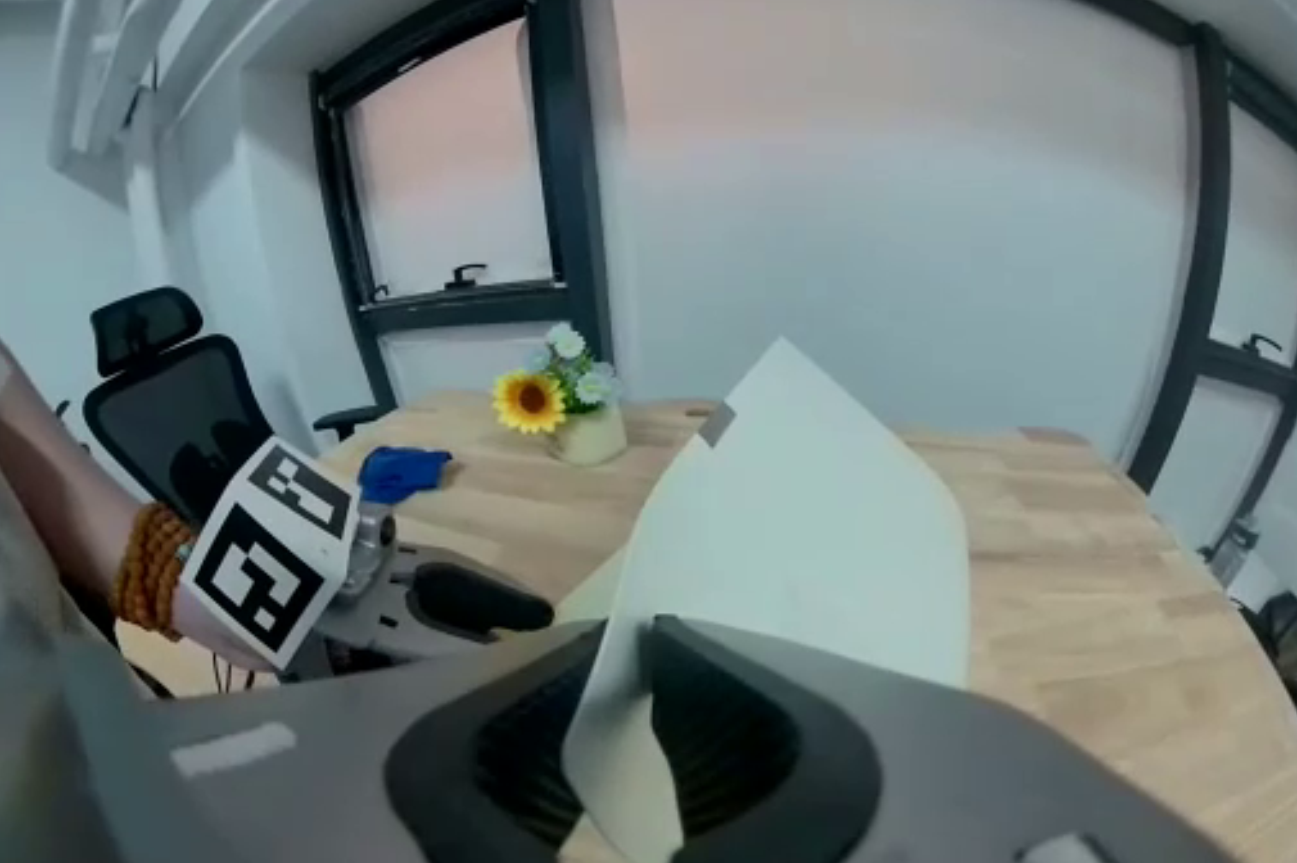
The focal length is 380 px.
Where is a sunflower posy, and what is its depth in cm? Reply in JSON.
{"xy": [535, 386], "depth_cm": 47.9}
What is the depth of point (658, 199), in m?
0.813
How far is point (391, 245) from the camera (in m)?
1.039
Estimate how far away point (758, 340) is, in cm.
90.9
